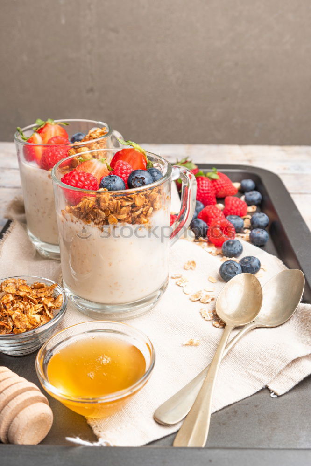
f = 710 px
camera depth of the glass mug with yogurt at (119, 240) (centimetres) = 45.6
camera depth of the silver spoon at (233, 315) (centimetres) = 48.5
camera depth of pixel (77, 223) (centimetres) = 45.9
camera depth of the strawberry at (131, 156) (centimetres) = 48.6
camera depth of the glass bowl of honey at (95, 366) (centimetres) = 42.6
